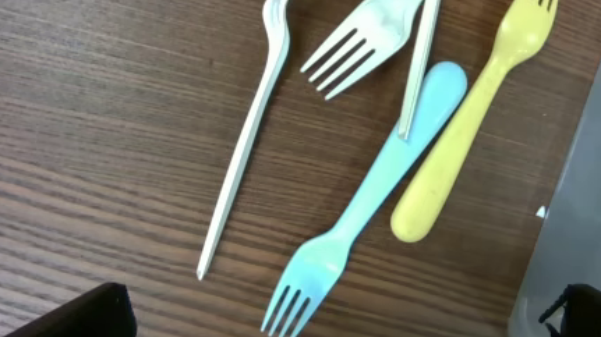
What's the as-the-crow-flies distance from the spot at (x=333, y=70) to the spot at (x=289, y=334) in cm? Roughly 13.2 cm.
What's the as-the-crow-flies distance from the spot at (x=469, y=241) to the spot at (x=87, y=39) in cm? Roughly 20.8 cm.
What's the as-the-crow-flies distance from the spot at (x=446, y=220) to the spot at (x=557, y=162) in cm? Roughly 7.1 cm.
